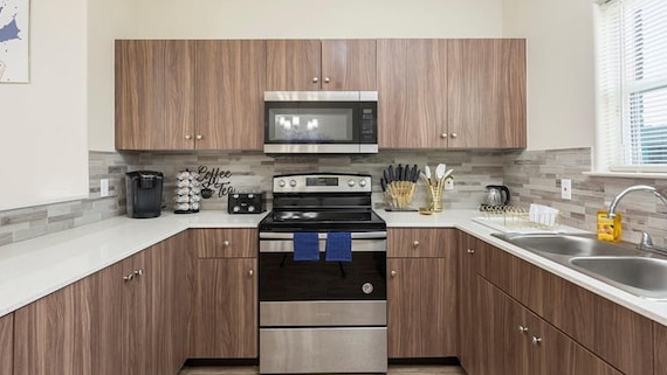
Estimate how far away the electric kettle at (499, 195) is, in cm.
265.6
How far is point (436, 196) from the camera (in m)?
2.707
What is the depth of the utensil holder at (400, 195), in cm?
269.7
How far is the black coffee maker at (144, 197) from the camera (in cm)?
235.5
